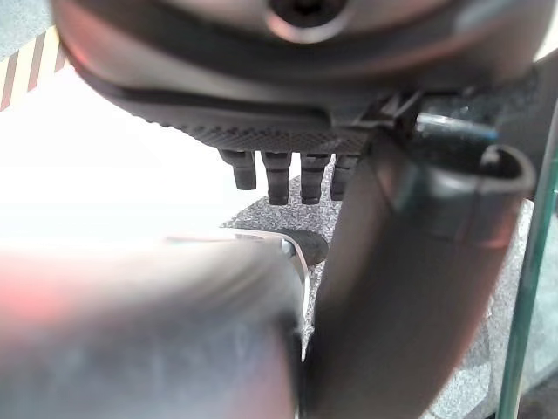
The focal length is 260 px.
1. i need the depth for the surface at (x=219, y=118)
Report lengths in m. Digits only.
0.07
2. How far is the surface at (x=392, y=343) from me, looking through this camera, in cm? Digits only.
7
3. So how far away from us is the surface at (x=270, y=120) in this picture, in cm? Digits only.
6
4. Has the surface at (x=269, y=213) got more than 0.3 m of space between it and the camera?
Yes.
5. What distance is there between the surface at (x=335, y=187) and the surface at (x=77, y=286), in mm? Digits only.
142
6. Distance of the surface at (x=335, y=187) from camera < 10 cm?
No.
